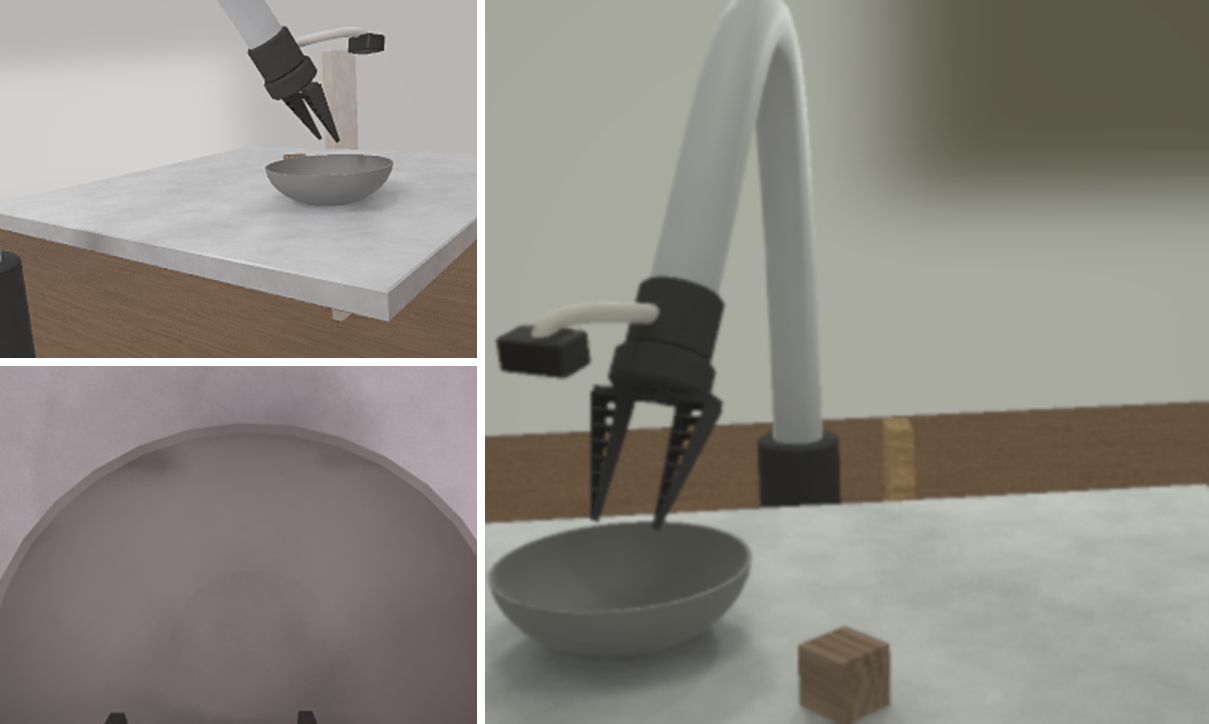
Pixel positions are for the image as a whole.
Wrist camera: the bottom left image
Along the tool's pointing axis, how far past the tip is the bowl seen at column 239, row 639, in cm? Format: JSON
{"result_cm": 6.9}
